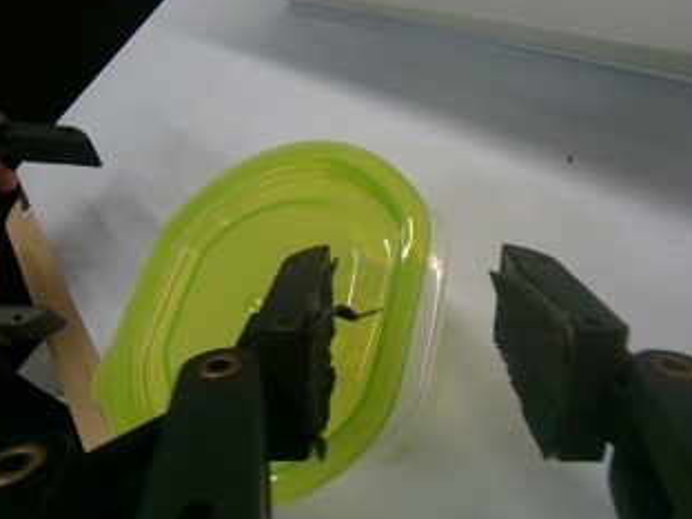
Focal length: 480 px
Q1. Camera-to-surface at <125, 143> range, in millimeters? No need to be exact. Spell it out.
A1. Three hundred fifty-six millimetres

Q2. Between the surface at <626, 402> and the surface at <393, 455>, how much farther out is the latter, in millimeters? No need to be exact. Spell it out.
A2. Ninety-five millimetres

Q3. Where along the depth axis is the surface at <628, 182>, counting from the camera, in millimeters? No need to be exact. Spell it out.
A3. One hundred fifty-six millimetres

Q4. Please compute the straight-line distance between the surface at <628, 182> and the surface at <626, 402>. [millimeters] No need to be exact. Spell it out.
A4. One hundred sixteen millimetres

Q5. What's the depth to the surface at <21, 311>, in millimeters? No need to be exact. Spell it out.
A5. Two hundred fourteen millimetres

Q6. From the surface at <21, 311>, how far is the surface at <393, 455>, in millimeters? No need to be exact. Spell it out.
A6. One hundred seventy millimetres

